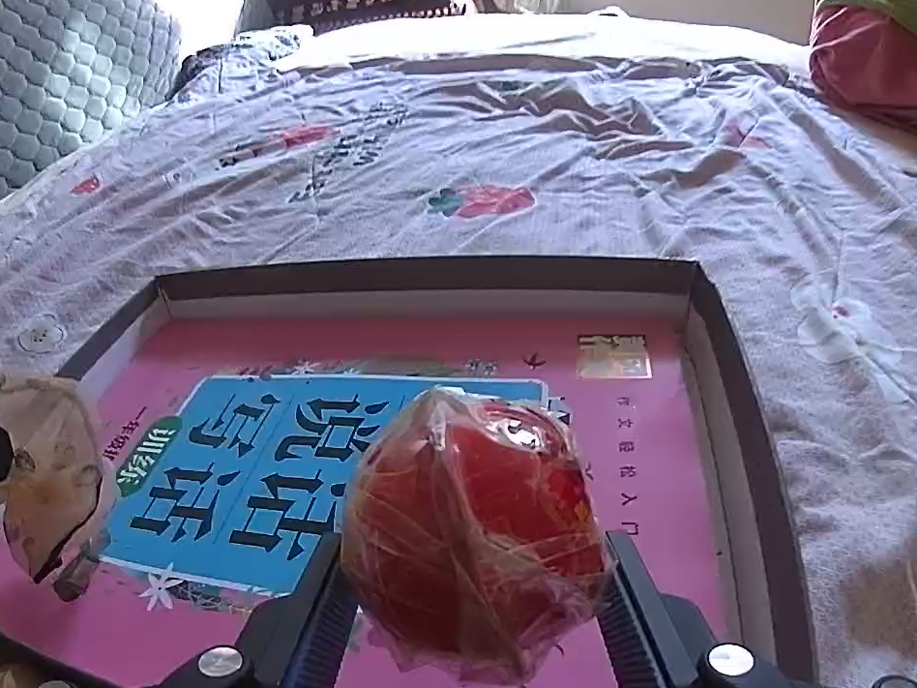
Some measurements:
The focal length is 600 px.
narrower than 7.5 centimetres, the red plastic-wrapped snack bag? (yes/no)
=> yes
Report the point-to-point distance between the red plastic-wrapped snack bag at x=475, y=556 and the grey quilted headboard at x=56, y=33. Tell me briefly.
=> Around 117 centimetres.
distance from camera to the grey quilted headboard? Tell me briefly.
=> The grey quilted headboard sits about 70 centimetres away.
